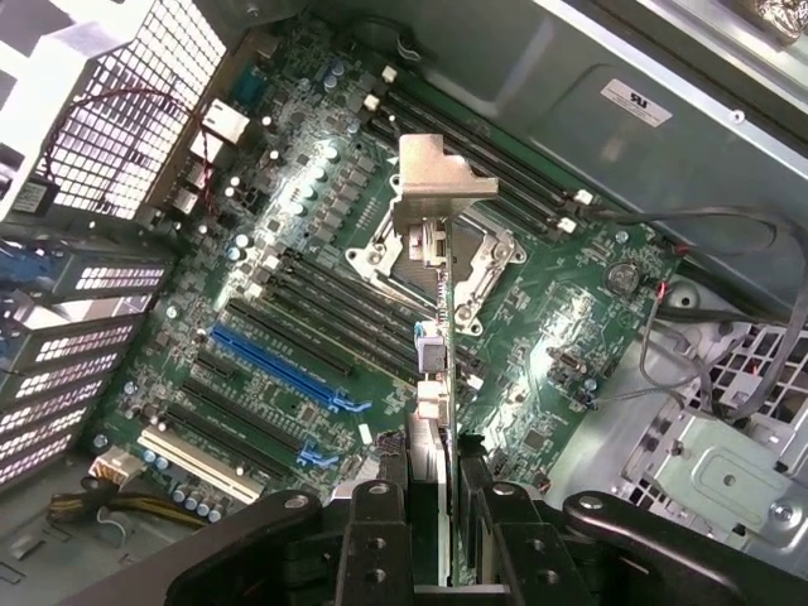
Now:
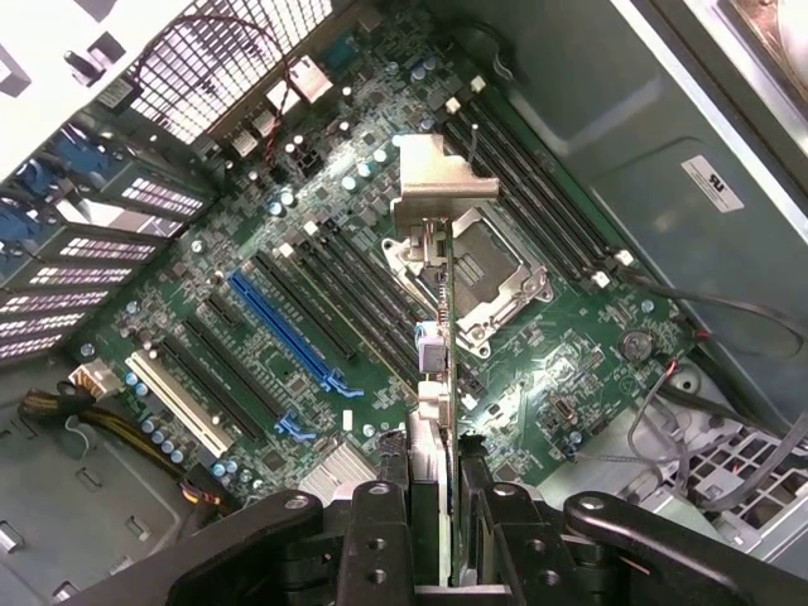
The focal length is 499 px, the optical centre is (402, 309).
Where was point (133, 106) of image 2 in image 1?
[57, 202]
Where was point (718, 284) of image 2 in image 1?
[680, 196]
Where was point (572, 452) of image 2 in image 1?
[590, 400]
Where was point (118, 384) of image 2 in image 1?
[139, 464]
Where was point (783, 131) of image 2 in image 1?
[681, 33]
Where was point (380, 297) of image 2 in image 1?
[360, 307]
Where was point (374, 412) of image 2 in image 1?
[388, 418]
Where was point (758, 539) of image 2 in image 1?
[792, 433]
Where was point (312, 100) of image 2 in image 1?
[235, 140]
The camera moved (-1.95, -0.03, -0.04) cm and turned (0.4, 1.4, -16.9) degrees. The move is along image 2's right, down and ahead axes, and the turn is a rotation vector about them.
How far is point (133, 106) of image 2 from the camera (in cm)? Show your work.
In image 1: (57, 202)
Lens distortion: small
With the camera's turn undone = (57, 202) rotated by (-0.4, -1.4, 16.9) degrees = (86, 105)
Parallax in x = 86 − 133 = -47 px
Pixels from centre = 86 − 402 = -316 px
Depth = (focal length × move right − pixels from centre × move ahead) ÷ parallax = (499 × (-1.95) − (-316) × (-0.04)) ÷ (-47) = (-973.05 − 12.64) ÷ (-47) = -985.69 ÷ (-47) = 21.0 cm
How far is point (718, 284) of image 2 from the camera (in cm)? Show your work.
In image 1: (680, 196)
Lens distortion: small
With the camera's turn undone = (680, 196) rotated by (-0.4, -1.4, 16.9) degrees = (684, 284)
Parallax in x = 684 − 718 = -34 px
Pixels from centre = 684 − 402 = 282 px
Depth = (focal length × move right − pixels from centre × move ahead) ÷ parallax = (499 × (-1.95) − 282 × (-0.04)) ÷ (-34) = (-973.05 − (-11.28)) ÷ (-34) = -961.77 ÷ (-34) = 28.3 cm
